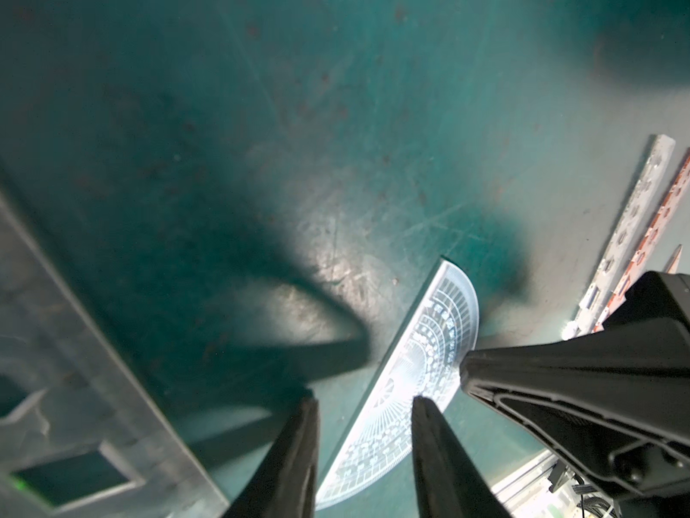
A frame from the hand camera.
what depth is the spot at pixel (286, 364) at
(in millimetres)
about 84 millimetres
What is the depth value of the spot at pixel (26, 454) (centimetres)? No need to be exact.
about 6 centimetres
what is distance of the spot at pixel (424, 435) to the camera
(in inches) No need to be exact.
about 3 inches
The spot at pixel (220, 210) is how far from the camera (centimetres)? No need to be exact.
about 6 centimetres
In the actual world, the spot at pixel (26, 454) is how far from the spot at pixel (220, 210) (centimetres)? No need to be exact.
about 6 centimetres
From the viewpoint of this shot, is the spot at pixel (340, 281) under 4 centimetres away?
no
